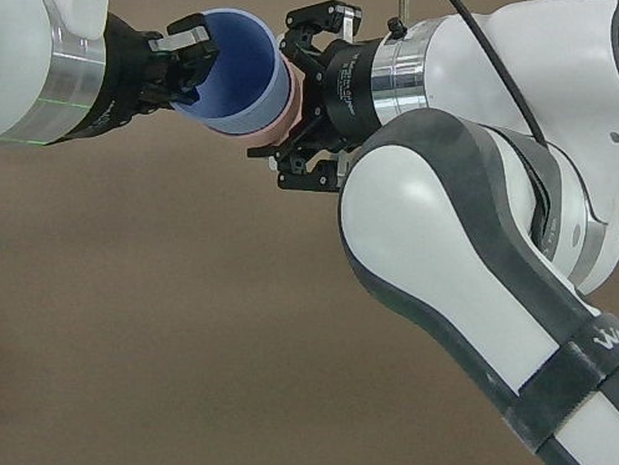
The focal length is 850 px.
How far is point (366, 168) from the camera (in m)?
0.415
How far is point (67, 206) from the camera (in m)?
0.844
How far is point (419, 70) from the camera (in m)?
0.516
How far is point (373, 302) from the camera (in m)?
0.841
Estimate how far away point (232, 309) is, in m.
0.841
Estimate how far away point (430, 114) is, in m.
0.423
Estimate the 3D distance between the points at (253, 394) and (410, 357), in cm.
15.7
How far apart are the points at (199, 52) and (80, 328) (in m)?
0.452
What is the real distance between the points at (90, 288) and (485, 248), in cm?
59.3
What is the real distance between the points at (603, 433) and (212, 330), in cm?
57.7
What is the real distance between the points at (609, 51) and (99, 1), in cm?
25.7
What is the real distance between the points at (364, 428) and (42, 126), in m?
0.527
